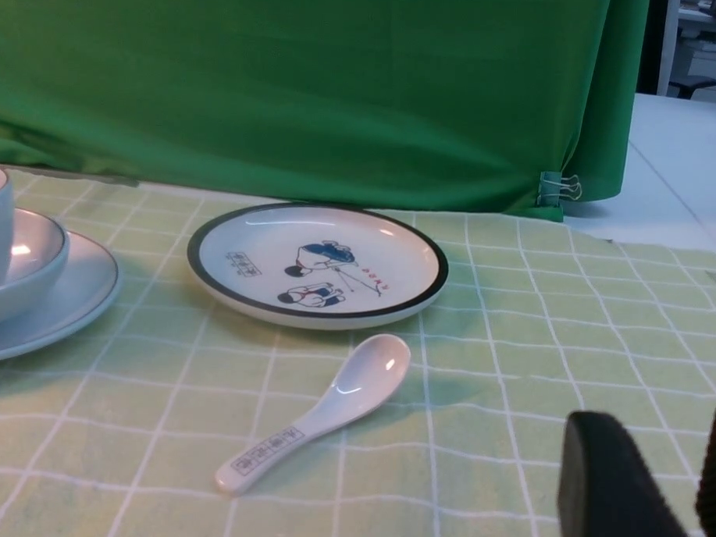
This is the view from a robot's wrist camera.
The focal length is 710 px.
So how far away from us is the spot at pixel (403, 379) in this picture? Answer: 40.6 cm
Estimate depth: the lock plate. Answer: This photo doesn't show any lock plate.
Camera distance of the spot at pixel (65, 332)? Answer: 41.9 cm
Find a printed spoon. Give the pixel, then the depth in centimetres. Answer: (319, 411), 38.6 cm
